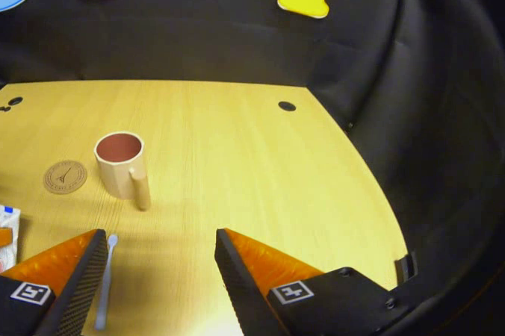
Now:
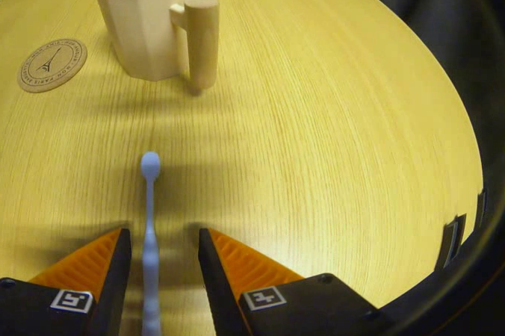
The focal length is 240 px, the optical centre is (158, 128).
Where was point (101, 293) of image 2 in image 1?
on the gripper
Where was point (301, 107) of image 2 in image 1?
[200, 218]
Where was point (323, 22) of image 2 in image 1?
[248, 151]
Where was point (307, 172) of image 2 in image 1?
[193, 253]
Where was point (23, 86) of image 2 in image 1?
[47, 187]
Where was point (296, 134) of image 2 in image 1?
[192, 233]
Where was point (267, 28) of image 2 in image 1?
[199, 163]
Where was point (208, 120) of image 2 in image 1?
[145, 223]
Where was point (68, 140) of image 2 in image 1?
[73, 225]
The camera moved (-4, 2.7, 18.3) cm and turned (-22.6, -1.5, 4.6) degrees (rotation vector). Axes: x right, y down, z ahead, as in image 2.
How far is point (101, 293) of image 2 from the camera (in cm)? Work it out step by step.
Match in image 1: it moves with the camera, so can't triangulate
Estimated depth ≈ 7.5 cm
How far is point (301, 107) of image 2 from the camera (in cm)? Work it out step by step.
Match in image 1: (200, 218)
Lens distortion: too large to triangulate
Estimated depth ≈ 17.1 cm
